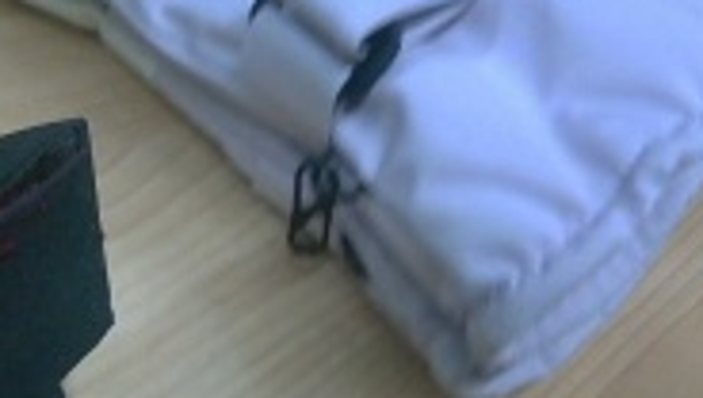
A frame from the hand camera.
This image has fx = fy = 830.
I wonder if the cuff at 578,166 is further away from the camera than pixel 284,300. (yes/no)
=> No
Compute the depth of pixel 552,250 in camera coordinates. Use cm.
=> ~14.4 cm
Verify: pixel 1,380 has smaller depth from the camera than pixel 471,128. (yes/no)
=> Yes
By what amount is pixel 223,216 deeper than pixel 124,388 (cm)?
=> ~3.0 cm
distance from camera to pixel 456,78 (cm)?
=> ~15.6 cm
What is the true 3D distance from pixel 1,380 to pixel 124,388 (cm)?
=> ~10.6 cm
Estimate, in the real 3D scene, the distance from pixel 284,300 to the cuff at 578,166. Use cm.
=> ~7.6 cm
